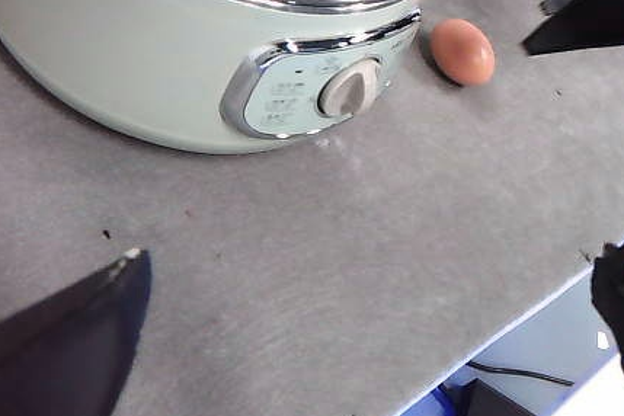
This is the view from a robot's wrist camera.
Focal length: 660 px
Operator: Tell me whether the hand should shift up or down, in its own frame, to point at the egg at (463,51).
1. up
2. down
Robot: 2.
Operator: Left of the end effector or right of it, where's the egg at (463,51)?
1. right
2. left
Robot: 1.
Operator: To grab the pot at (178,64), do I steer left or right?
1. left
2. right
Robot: 1.
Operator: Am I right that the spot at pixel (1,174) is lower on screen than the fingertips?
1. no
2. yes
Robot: 1.
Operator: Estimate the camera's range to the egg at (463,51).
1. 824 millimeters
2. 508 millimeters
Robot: 2.
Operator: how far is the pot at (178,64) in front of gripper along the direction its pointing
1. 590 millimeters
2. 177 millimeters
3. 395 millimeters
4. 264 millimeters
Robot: 2.
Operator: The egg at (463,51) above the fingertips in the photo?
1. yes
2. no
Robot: 1.
